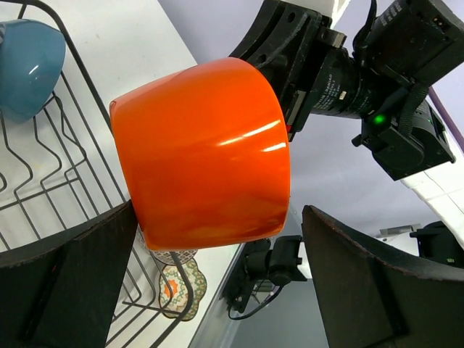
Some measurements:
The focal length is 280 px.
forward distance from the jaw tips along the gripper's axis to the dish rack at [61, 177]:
159 mm
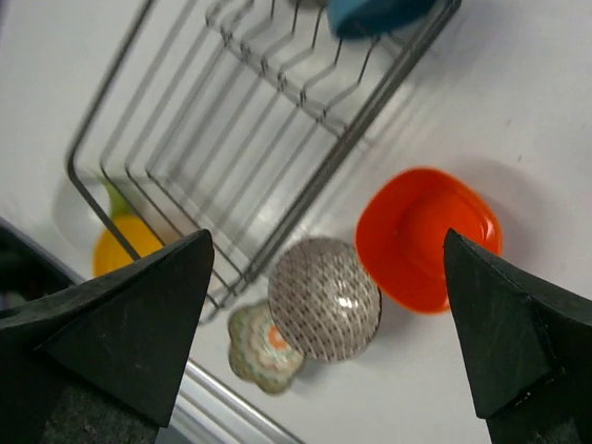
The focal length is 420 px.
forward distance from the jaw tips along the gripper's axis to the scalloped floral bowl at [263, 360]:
68 mm
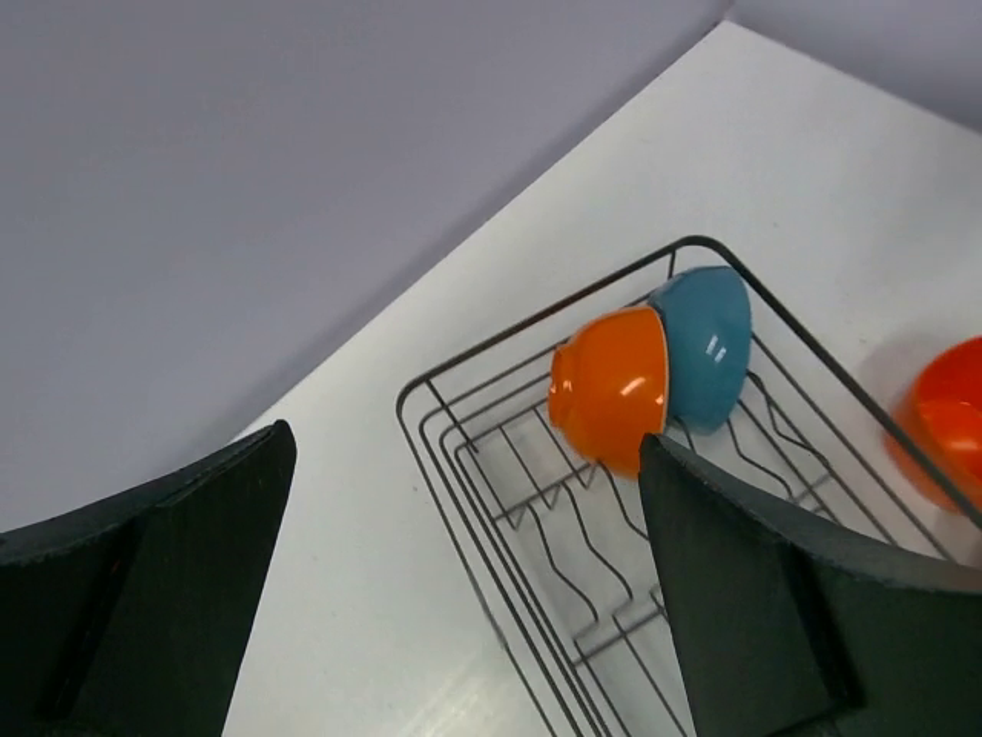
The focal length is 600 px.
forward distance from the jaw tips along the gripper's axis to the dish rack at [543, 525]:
116 mm
